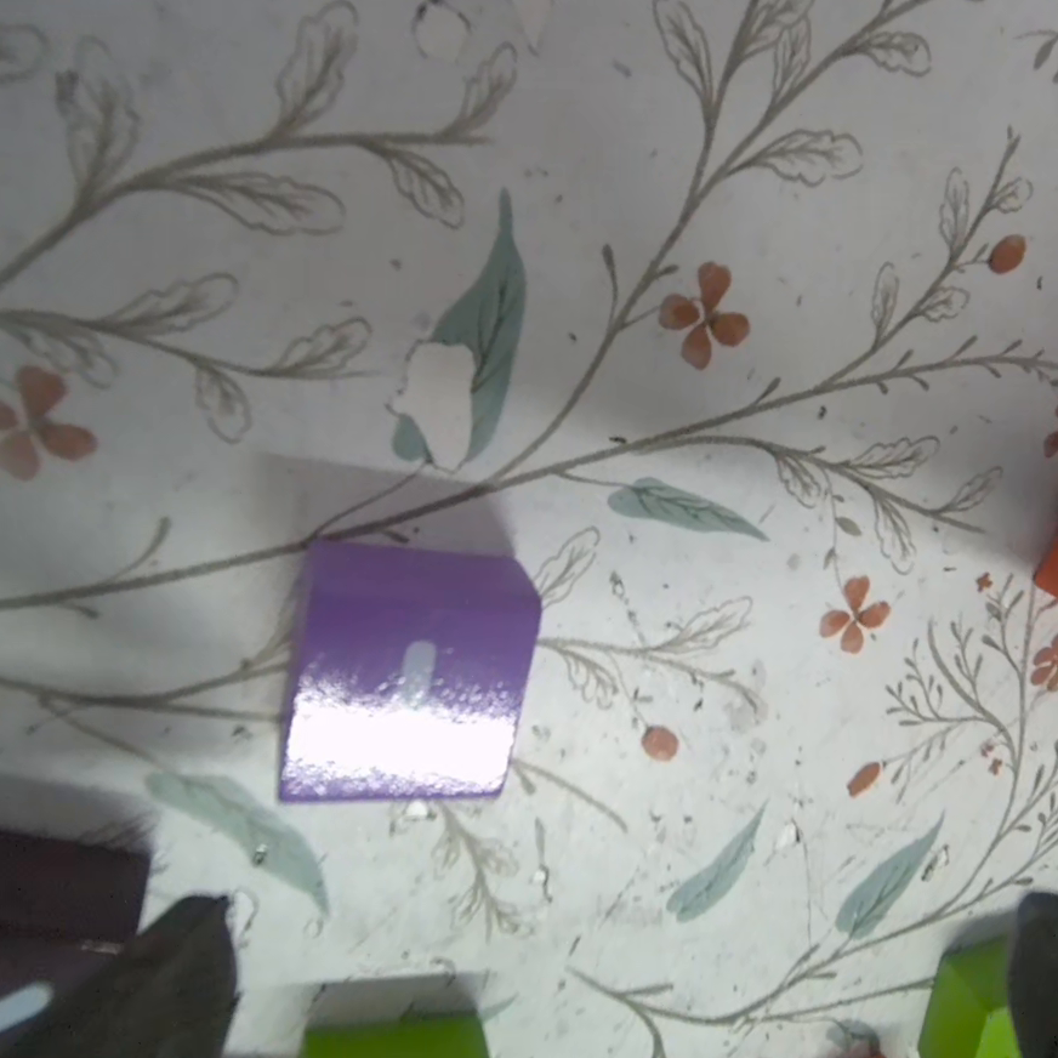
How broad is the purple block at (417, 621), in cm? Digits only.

2.9

